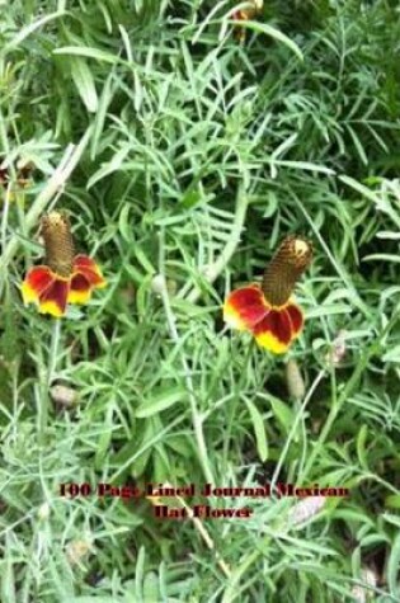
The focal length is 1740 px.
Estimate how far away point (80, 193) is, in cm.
78.3
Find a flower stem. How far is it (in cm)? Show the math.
Position in the image: (188, 384)
Endpoints: (163, 274), (211, 483)
Span in pixels = √((211 − 163)² + (483 − 274)²) = 214 px
True span ≈ 8.7 cm
Depth = focal length × true span / span in pixels = 1740 × 8.7 / 214 = 70.7 cm
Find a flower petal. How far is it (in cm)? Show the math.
Position in the image: (245, 307)
Endpoints: (226, 323), (262, 293)
Span in pixels = √((262 − 226)² + (323 − 293)²) = 47 px
True span ≈ 1.8 cm
Depth = focal length × true span / span in pixels = 1740 × 1.8 / 47 = 66.6 cm
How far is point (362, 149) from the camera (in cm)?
80.4
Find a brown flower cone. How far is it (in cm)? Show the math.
Position in the image: (286, 269)
Endpoints: (269, 302), (302, 238)
Span in pixels = √((302 − 269)² + (302 − 238)²) = 72 px
True span ≈ 2.8 cm
Depth = focal length × true span / span in pixels = 1740 × 2.8 / 72 = 67.7 cm
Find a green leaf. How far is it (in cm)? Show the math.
Position in the image: (271, 34)
Endpoints: (230, 20), (302, 55)
Span in pixels = √((302 − 230)² + (55 − 20)²) = 80 px
True span ≈ 3.6 cm
Depth = focal length × true span / span in pixels = 1740 × 3.6 / 80 = 78.3 cm
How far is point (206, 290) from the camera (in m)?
0.749
